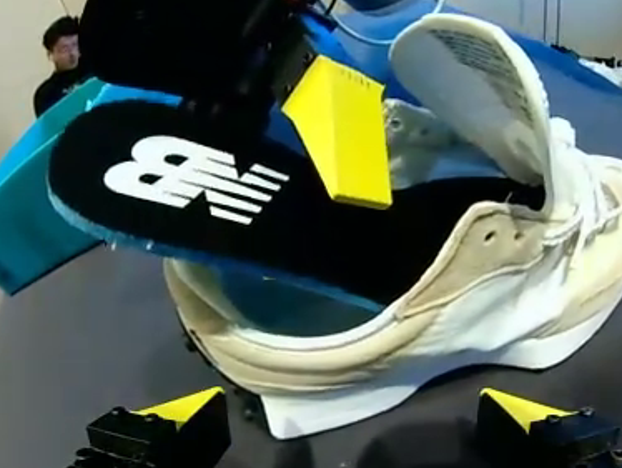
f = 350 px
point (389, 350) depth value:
4.4 inches
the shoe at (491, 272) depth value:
4.1 inches
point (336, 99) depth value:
3.7 inches
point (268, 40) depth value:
5.1 inches
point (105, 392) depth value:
9.0 inches
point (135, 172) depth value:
3.2 inches
